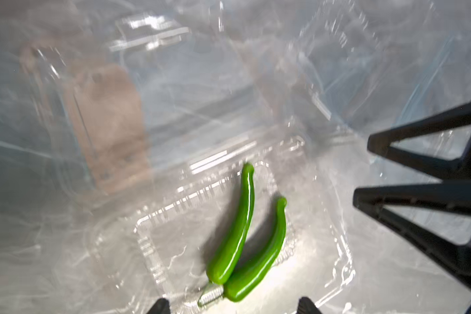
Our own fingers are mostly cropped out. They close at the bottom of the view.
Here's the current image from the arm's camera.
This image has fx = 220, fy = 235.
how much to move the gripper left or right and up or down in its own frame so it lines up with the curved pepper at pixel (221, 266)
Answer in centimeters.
Left 1.3 centimetres, down 5.8 centimetres
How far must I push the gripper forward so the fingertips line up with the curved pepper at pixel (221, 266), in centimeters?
~7.9 centimetres
